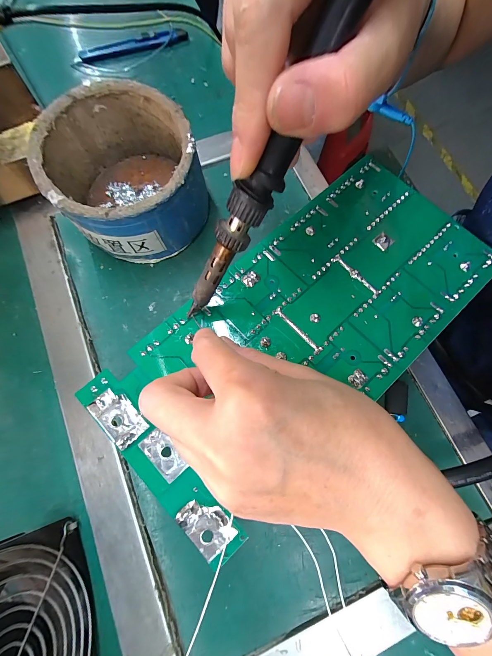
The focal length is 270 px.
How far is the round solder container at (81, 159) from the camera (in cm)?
23.3
